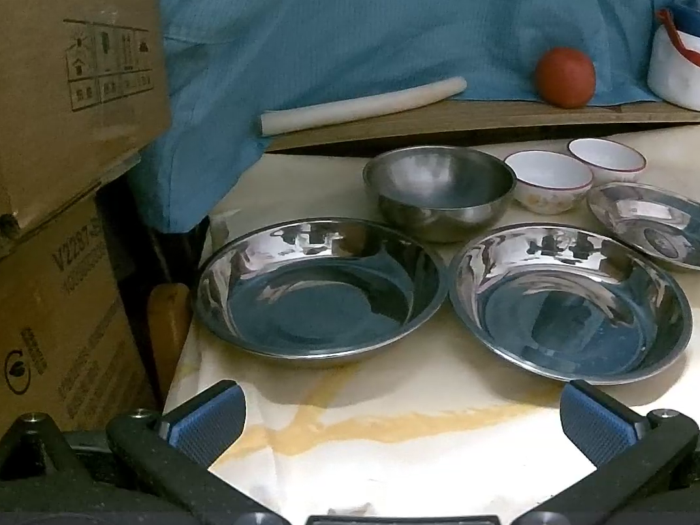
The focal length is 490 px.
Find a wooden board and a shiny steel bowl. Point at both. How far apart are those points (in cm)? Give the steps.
Wooden board: at (449, 116), depth ≈ 47.7 cm
Shiny steel bowl: at (315, 290), depth ≈ 34.6 cm
Difference in the image plane ≈ 20.0 cm
Depth difference = 47.7 - 34.6 = 13.1 cm
Straight-line distance = √(difference in the image plane² + depth difference²) = √(20.0² + 13.1²) = 23.9 cm
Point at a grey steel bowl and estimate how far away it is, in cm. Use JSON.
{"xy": [569, 305], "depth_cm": 32.4}
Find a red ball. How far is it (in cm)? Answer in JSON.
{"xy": [565, 74], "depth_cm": 47.4}
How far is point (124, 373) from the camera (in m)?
0.233
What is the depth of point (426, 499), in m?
0.207
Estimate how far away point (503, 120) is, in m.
0.482
